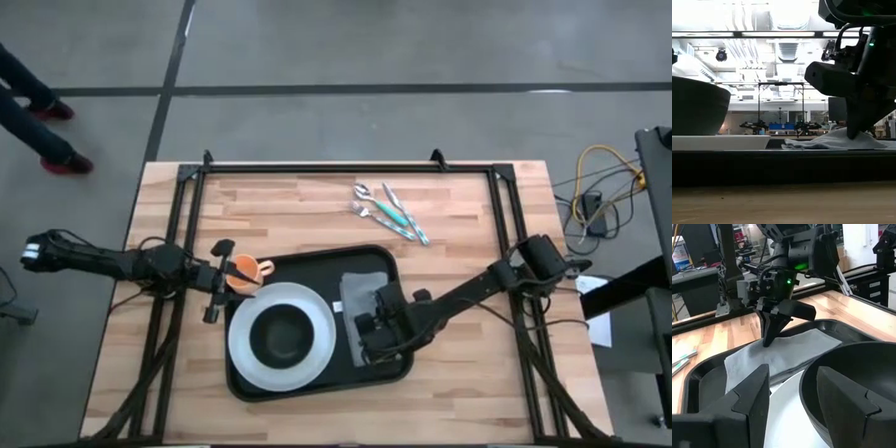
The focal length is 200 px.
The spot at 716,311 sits seventy-five centimetres from the camera.
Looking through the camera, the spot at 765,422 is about nine centimetres away.
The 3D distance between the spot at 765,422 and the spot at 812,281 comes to eighty-one centimetres.
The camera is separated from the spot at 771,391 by thirty-three centimetres.
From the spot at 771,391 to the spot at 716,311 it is fifty-two centimetres.
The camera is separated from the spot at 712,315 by seventy-four centimetres.
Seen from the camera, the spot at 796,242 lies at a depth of thirty-five centimetres.
